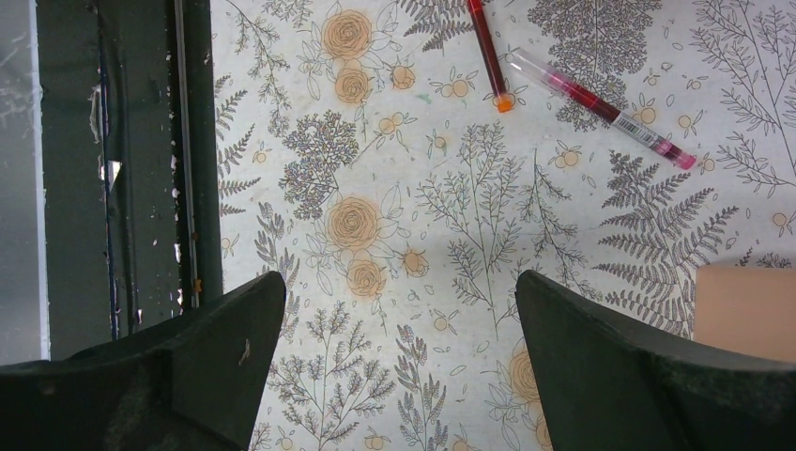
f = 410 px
Input: Determine the axial distance between the fingertips and the pink pen at pixel (531,68). Roughly is fine. Tell me briefly.
Output: It's 19cm.
Input: Quick check: fingertips to the red pen at pixel (490,63), along the approach axis, how far? Roughly is fine. Tell me briefly.
Output: I'd say 20cm.
Input: How far should the hand move laterally to line up with the pink pen at pixel (531,68)? Roughly is fine. Tell me briefly.
Output: It comes to 9cm right.
